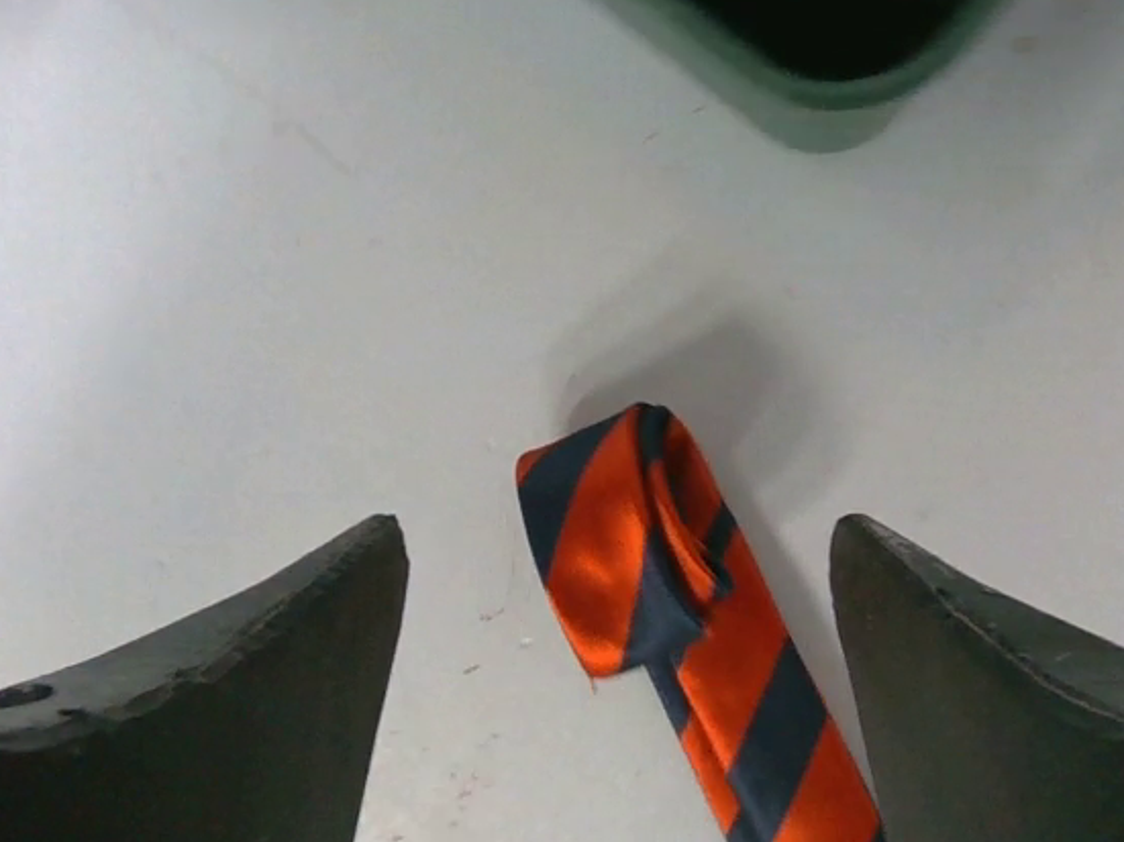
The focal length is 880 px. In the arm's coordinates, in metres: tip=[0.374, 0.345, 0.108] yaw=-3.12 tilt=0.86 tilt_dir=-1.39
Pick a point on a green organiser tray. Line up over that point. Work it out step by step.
Green organiser tray: at (798, 98)
Where the gripper would land: (667, 489)
Offset right in the image: about 0.032 m
Offset up in the image: about 0.077 m
Image right, in the arm's axes = (cos(yaw), sin(yaw)) = (cos(-3.12), sin(-3.12)) = (-1.000, -0.022)
Image up, in the arm's axes = (-sin(yaw), cos(yaw)) = (0.022, -1.000)
Move = offset right * image right + offset up * image up = 0.032 * (-1.000, -0.022) + 0.077 * (0.022, -1.000) = (-0.030, -0.078) m
Goal = tip + move = (0.374, 0.345) + (-0.030, -0.078) = (0.344, 0.267) m
Length of the move = sqrt((-0.030)^2 + (-0.078)^2) = 0.084 m
Lined up before the move (within 0.02 m)? 0.084 >= 0.02, so no
